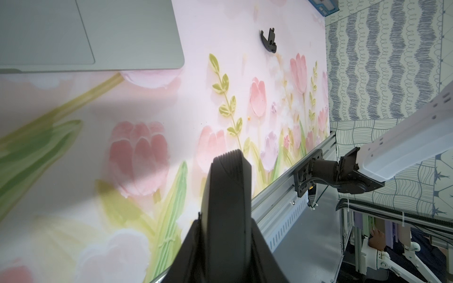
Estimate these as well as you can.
lateral correction for the silver laptop at (57, 35):
Left
fingertip plane to the silver laptop at (57, 35):
7 cm
the trackpad at (43, 35) depth along approach from the gripper tips:
7 cm
gripper-frame up/down to the silver laptop at (57, 35):
Up 10 cm
L/R offset from the gripper to the trackpad at (43, 35):
Left 13 cm
